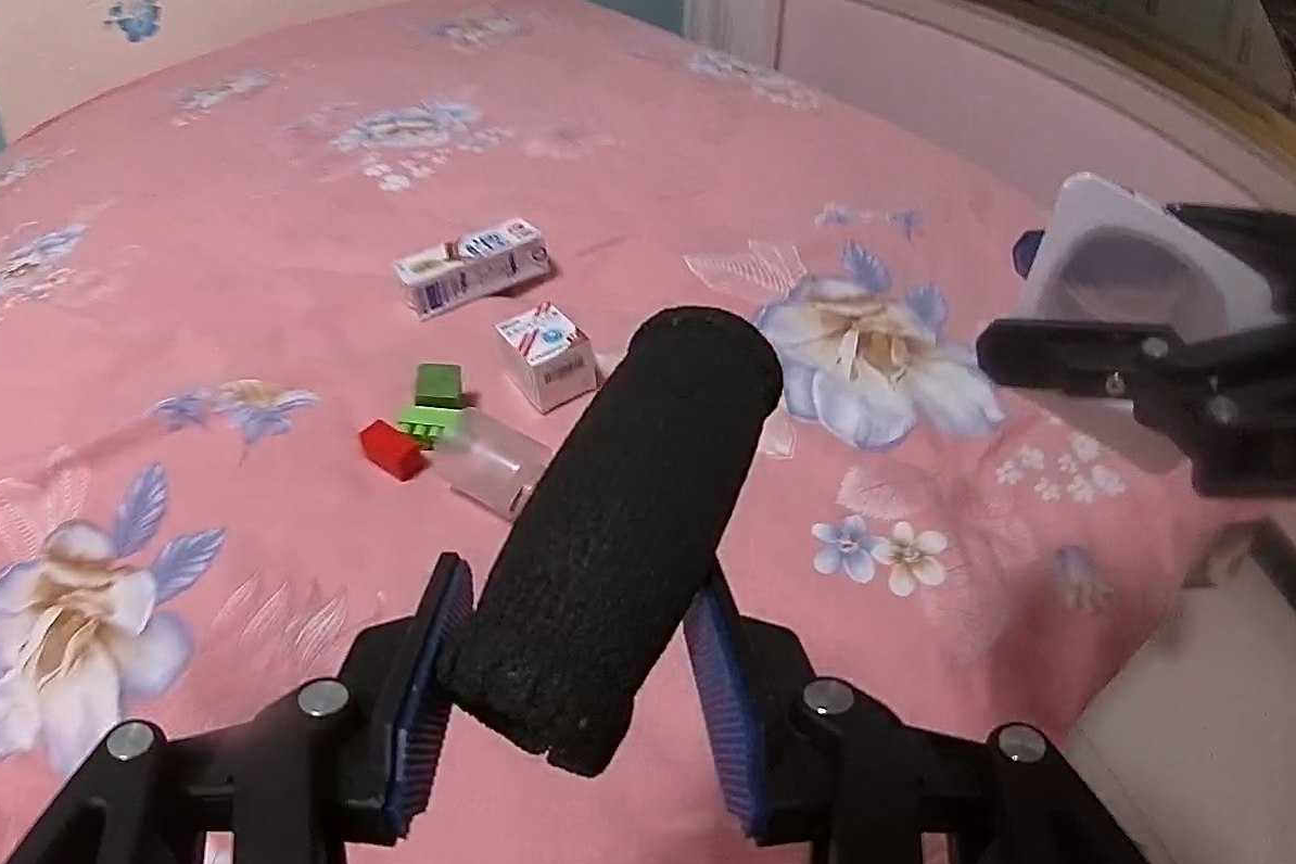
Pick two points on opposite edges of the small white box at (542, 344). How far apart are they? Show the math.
True size ≈ 6.9 cm
Endpoints: (526, 312), (571, 401)
Size in the image = sqrt((571 - 526)^2 + (401 - 312)^2) = 100 px
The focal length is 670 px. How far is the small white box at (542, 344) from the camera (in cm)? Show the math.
Distance = focal length * true size / size in the image = 670 * 6.9 / 100 = 46.2 cm
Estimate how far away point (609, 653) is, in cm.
8.8
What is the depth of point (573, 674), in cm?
8.5
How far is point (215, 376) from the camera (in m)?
0.472
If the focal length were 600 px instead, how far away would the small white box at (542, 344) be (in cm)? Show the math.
Distance = focal length * true size / size in the image = 600 * 6.9 / 100 = 41.4 cm
